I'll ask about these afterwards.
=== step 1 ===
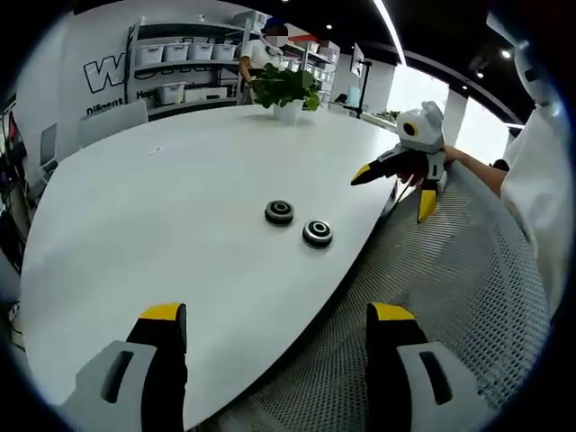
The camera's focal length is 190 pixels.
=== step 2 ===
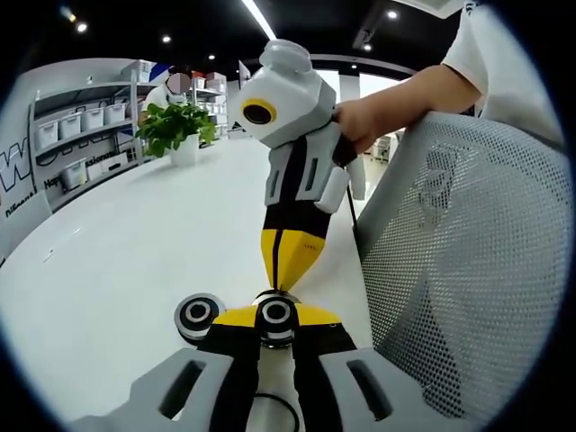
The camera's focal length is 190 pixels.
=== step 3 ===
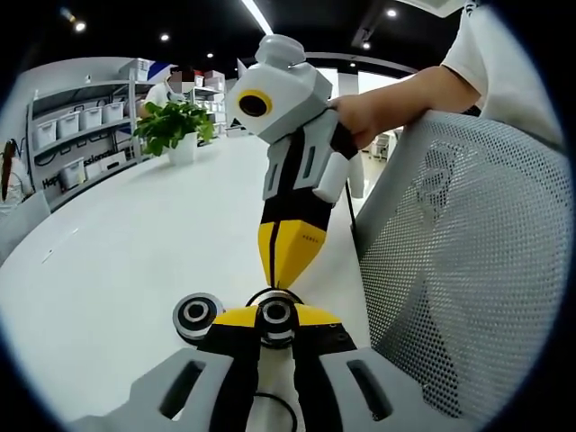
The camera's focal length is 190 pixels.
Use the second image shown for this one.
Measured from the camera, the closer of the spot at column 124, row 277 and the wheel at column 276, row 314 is the wheel at column 276, row 314.
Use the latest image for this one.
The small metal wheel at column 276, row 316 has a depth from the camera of 12 cm.
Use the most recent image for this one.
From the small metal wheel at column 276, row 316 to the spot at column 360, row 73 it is 645 cm.
